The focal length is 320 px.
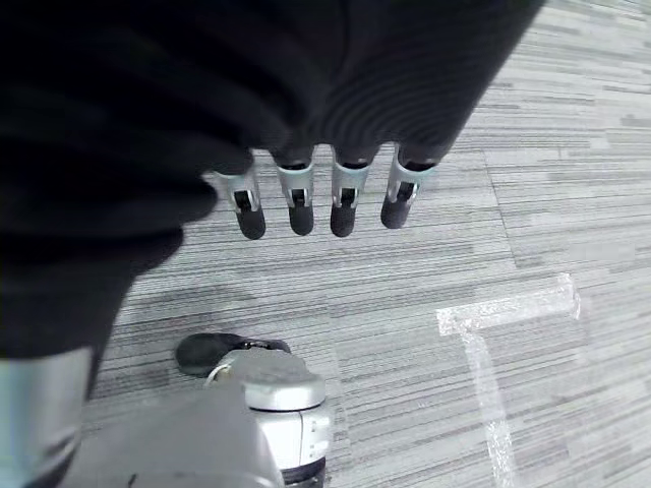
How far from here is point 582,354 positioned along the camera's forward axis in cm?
67.0

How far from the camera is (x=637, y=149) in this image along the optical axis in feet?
2.84

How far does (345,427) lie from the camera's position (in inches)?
21.10

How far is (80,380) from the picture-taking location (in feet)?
0.30

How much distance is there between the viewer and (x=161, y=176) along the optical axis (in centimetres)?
6.2

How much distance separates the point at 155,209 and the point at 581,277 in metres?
0.91

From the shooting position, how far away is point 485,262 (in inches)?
26.46

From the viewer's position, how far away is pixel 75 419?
3.76 inches

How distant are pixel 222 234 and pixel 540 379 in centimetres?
66.9

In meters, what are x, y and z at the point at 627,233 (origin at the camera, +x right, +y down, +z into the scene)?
(0.768, -0.066, 0.778)

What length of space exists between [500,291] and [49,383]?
0.74m

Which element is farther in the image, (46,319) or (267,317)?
(267,317)

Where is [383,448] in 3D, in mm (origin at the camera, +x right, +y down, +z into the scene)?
(124, 316, 543)

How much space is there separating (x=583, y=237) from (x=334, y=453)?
731mm

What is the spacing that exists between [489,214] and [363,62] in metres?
0.74

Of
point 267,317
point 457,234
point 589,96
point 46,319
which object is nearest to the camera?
point 46,319

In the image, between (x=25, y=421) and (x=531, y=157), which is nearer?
(x=25, y=421)

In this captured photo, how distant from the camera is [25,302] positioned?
0.07 metres

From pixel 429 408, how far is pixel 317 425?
40.3cm

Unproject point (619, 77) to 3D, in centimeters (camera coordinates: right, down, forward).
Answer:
(90.5, -53.4, 92.4)

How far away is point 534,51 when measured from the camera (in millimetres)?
860

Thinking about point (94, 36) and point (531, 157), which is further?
point (531, 157)

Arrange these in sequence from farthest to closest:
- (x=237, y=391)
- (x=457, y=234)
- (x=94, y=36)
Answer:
(x=457, y=234), (x=237, y=391), (x=94, y=36)
